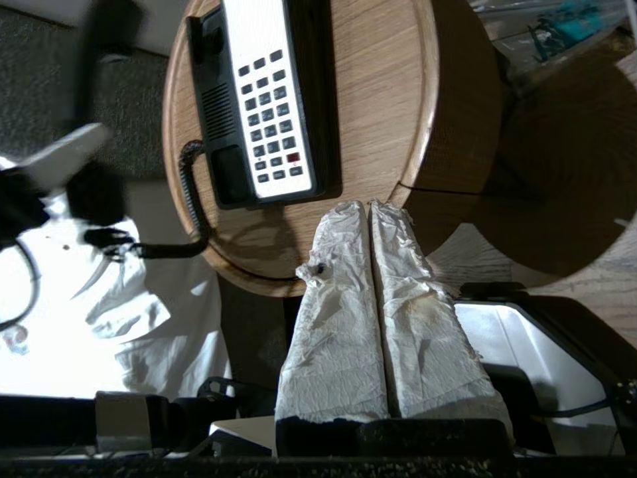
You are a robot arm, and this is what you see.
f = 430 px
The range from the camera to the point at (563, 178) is 31.1 inches.
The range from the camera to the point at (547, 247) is 32.2 inches.
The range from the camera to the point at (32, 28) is 27.7 inches.
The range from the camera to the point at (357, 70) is 14.9 inches.
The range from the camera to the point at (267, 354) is 42.4 inches.
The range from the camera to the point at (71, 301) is 30.4 inches.
